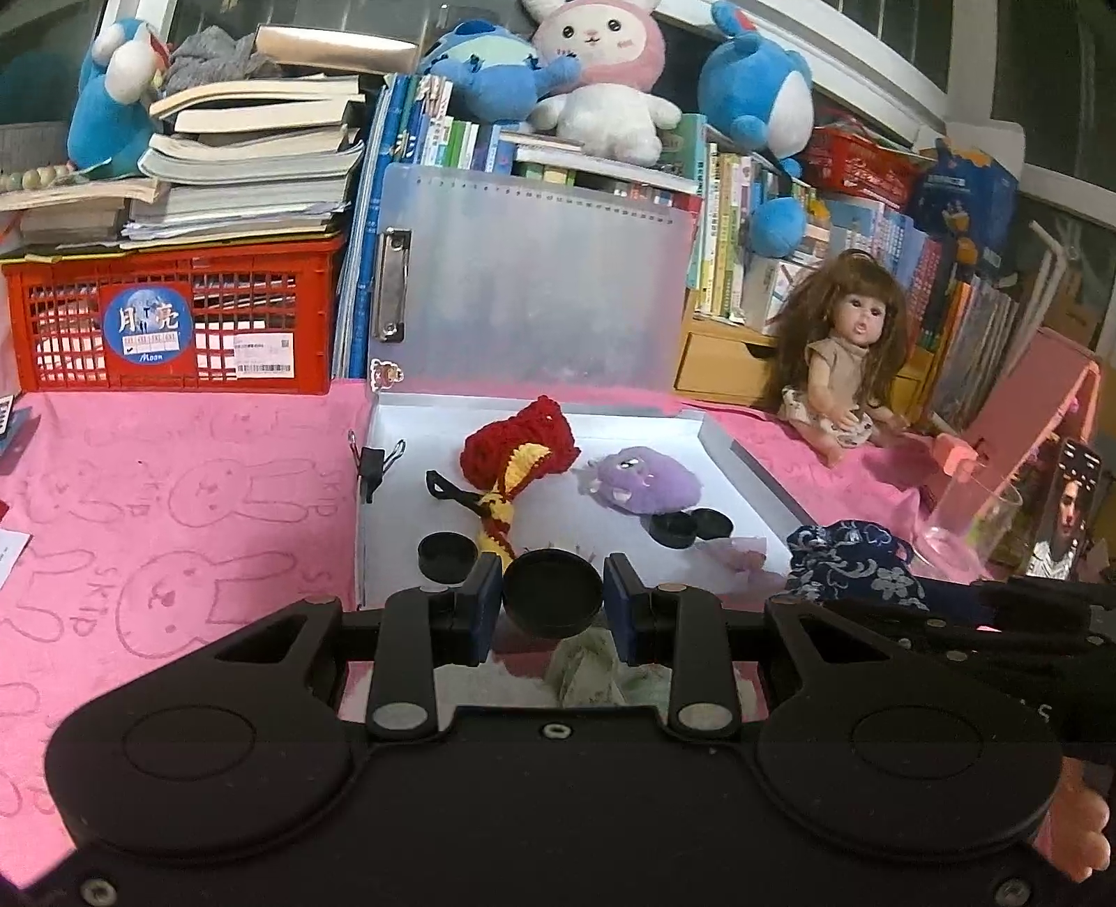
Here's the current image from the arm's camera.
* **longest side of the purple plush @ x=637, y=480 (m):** 0.078
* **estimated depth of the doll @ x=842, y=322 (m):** 0.537
